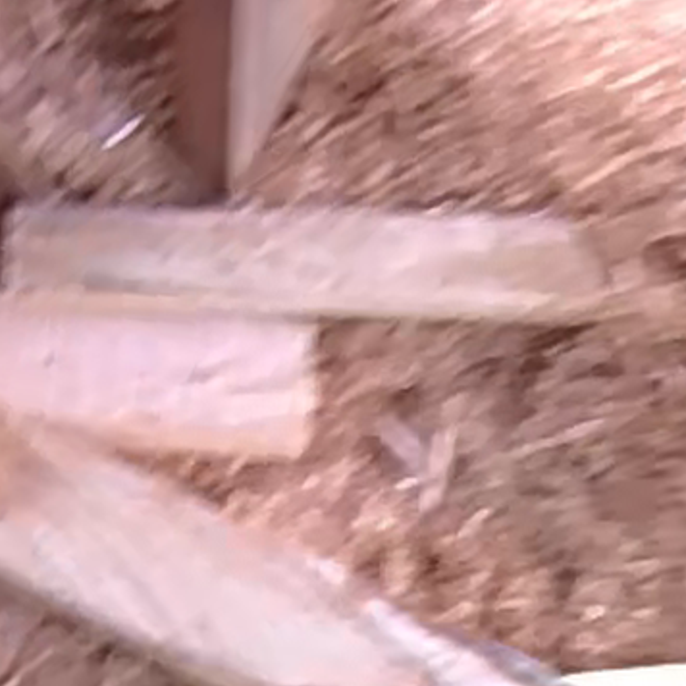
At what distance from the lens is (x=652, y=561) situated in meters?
0.911

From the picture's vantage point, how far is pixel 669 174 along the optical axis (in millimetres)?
1021

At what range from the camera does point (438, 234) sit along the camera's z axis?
99.1 cm

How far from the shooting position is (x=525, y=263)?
0.981 m

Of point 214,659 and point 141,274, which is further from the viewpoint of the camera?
point 141,274

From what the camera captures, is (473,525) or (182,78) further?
(182,78)

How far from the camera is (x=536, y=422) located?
959mm

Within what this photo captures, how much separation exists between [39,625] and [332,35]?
0.453m

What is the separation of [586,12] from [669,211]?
159 millimetres

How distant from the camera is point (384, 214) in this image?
0.999 m

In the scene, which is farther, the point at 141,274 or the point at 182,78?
the point at 182,78

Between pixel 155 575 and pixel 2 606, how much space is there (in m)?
0.101

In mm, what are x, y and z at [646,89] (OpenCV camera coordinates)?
(207, -174, 1048)

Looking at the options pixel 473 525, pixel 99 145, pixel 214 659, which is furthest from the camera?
pixel 99 145

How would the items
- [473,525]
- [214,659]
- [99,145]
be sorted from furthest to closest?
[99,145] > [473,525] > [214,659]

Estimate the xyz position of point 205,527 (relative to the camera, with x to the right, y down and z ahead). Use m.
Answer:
(-0.077, 0.103, 0.844)

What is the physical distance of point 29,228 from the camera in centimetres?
97.0

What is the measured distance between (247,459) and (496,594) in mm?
169

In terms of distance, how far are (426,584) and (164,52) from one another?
0.418 meters

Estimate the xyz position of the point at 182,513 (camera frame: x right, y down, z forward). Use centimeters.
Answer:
(-9.1, 9.6, 84.7)

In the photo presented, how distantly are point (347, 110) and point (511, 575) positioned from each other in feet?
1.098

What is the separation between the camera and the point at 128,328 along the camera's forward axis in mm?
924

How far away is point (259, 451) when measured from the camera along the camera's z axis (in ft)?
3.031
